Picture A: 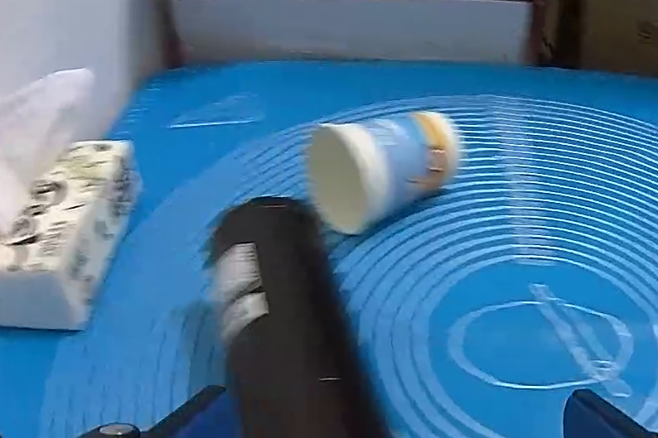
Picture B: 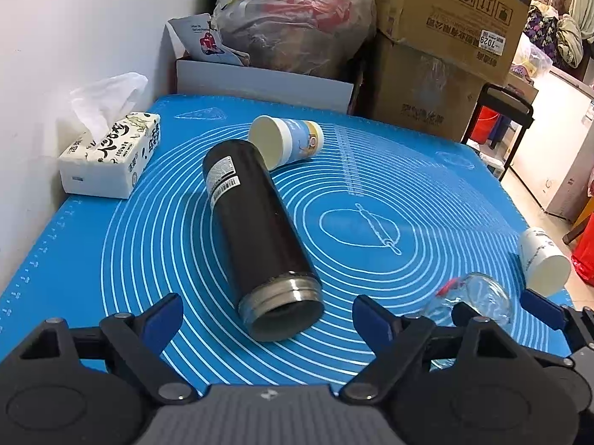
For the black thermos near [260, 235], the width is 0.057m.
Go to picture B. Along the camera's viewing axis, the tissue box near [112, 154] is 0.304m out.
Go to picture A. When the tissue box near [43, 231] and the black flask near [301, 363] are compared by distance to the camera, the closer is the black flask.
